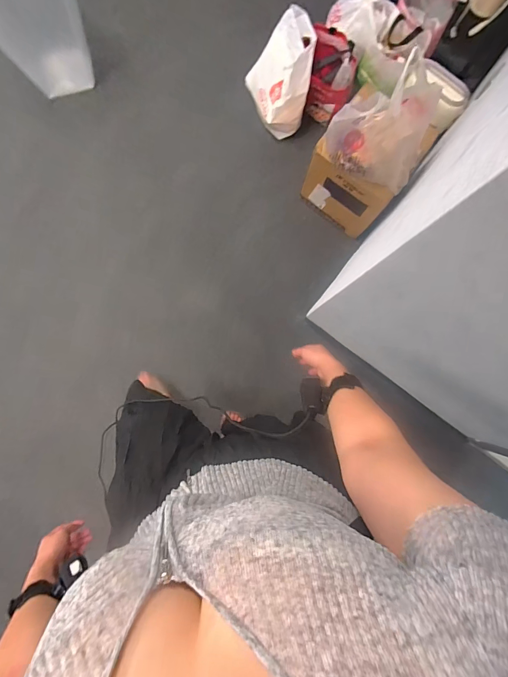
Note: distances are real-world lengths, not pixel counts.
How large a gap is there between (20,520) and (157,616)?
154.5cm

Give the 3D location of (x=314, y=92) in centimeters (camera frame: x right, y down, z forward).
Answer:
(23.8, -96.9, 134.8)

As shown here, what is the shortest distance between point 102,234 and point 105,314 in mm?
350

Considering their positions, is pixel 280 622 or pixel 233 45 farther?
pixel 233 45

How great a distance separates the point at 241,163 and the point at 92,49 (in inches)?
30.34

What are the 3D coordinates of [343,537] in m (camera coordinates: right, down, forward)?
(0.060, 0.134, 0.231)

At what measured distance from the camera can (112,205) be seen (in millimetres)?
1504

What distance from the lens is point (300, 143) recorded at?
1493 mm

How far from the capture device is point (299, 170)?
147.7cm

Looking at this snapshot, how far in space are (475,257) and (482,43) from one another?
164.3 cm

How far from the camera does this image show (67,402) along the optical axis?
1.458 m

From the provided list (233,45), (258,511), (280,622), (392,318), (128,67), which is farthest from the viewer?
(233,45)

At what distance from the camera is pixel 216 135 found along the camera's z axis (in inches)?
58.27

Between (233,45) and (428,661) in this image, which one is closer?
(428,661)

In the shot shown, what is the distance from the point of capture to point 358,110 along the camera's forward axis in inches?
35.70

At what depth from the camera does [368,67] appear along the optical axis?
1.403 m

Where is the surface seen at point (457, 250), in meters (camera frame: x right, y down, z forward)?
(0.306, -0.133, 0.514)

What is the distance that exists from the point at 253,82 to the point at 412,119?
0.812m

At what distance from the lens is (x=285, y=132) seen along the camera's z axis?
1.444m

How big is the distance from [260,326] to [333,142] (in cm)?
70.6

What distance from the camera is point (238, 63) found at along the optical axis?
1.718 m

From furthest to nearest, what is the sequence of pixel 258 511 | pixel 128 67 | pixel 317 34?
pixel 128 67 > pixel 317 34 > pixel 258 511

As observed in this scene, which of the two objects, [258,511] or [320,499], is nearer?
[258,511]
